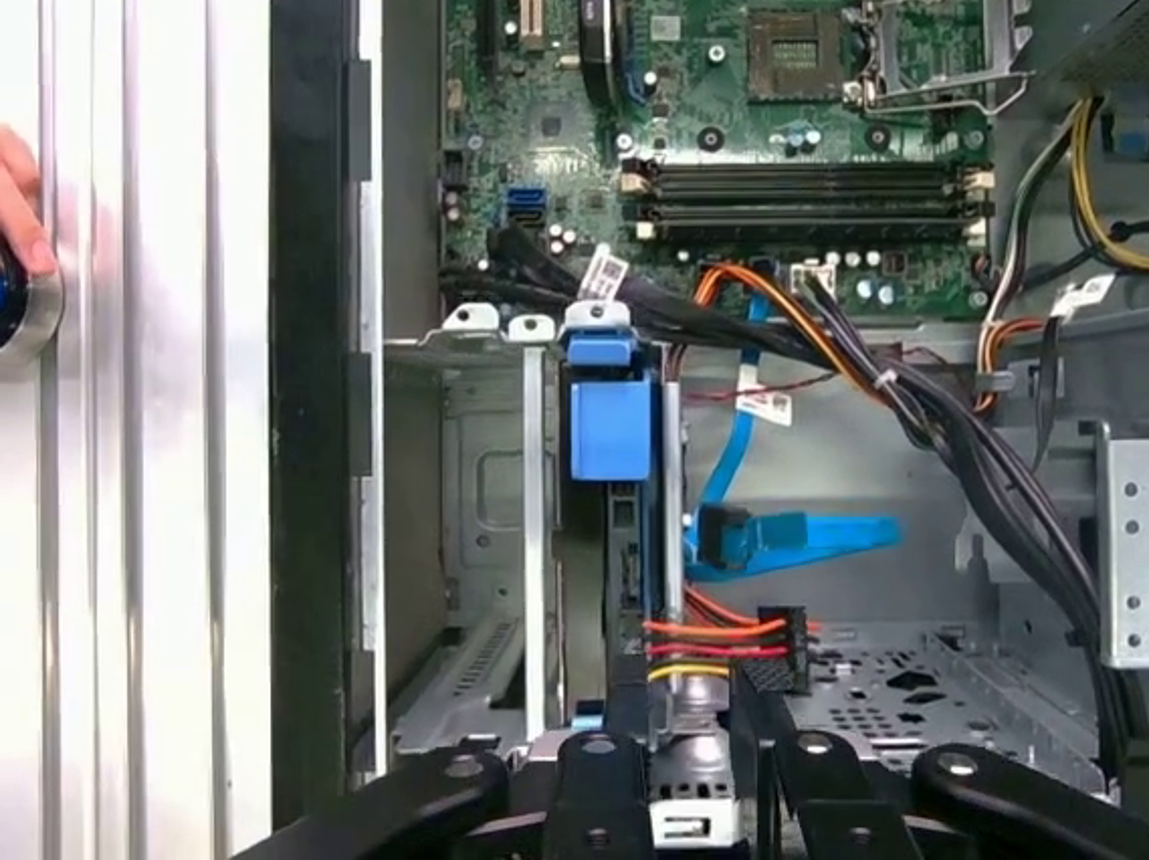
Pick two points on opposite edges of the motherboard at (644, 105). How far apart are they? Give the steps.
True size ≈ 23.1 cm
Edges: (447, 105), (972, 105)
Size in the image = 972 - 447 = 525 px
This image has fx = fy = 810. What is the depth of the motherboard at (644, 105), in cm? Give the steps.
Depth = focal length · true size / size in the image = 810 · 23.1 / 525 = 35.6 cm
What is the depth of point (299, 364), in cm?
20.0
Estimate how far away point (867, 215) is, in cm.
34.8
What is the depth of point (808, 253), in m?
0.351
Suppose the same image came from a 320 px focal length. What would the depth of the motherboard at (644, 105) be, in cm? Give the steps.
Depth = focal length · true size / size in the image = 320 · 23.1 / 525 = 14.1 cm
